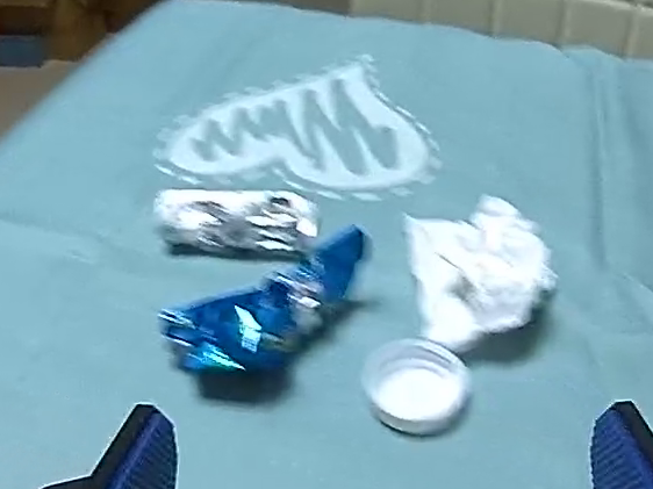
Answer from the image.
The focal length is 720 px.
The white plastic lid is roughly 43 millimeters across.
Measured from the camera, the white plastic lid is 293 millimeters away.
